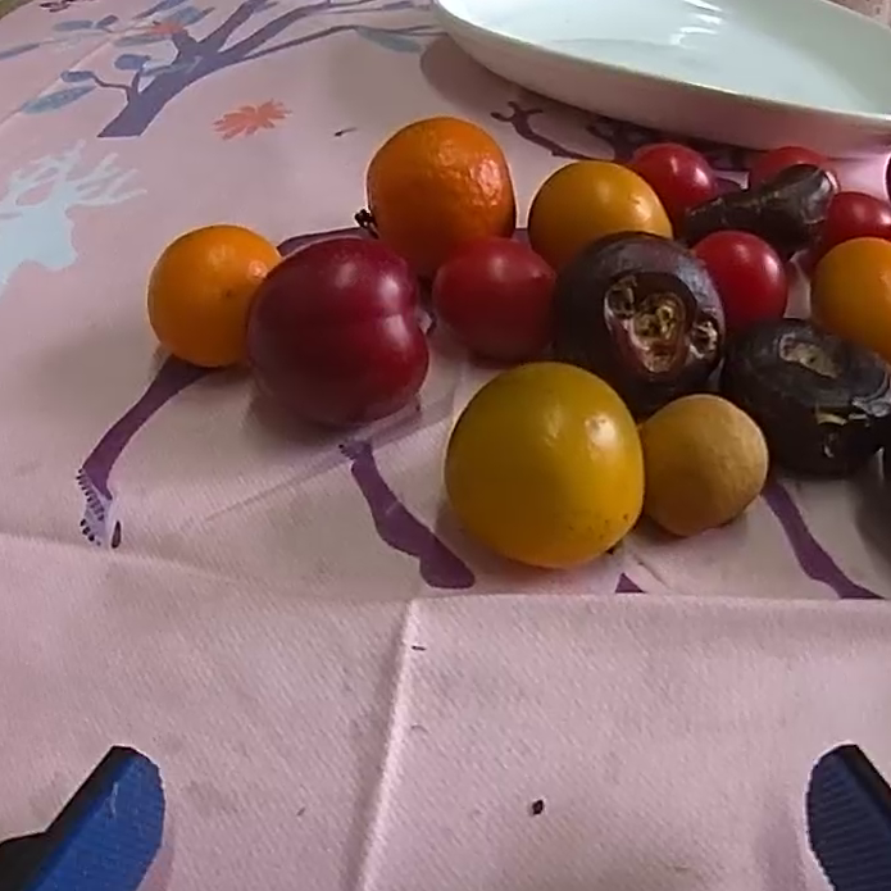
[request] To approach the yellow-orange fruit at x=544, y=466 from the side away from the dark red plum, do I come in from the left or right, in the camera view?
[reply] right
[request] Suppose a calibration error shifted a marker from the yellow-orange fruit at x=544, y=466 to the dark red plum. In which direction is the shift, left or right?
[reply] left
